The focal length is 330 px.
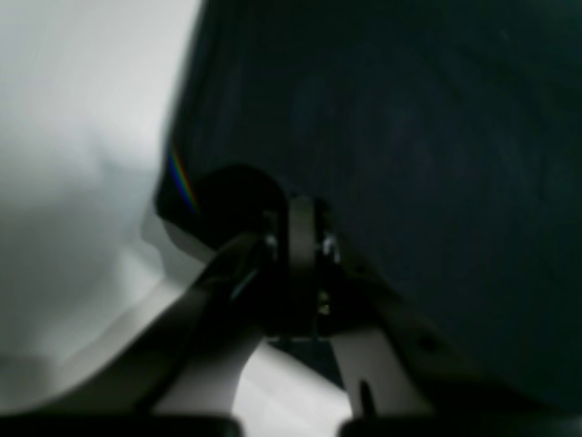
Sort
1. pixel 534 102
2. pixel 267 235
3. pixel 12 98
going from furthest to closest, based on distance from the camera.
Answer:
pixel 534 102, pixel 12 98, pixel 267 235

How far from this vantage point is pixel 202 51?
0.650 feet

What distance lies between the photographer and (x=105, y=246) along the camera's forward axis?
175mm

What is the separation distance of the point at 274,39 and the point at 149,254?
158 mm

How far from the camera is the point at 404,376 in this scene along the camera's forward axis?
0.186 feet

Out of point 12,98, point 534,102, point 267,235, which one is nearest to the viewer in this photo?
point 267,235

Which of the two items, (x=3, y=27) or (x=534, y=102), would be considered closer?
(x=3, y=27)

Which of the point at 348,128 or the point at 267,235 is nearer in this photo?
the point at 267,235

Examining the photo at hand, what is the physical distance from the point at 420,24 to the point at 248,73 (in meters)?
0.137

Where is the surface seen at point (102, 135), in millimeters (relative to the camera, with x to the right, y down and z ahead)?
(-100, -44, 176)

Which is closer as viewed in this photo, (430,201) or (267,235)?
(267,235)

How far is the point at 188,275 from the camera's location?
0.181 m

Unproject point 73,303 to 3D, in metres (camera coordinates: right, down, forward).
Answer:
(-0.111, 0.043, 0.167)

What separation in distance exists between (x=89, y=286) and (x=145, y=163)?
7.1 cm

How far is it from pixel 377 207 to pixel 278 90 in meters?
0.098

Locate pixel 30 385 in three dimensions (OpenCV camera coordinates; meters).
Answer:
(-0.127, 0.081, 0.158)

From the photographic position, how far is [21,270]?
0.531 ft

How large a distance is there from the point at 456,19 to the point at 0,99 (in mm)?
301

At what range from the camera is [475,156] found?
0.229 meters

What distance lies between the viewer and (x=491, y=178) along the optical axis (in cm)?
22.8

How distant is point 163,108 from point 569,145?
0.285 meters

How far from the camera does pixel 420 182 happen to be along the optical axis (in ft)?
0.692

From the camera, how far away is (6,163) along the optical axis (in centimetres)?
16.4
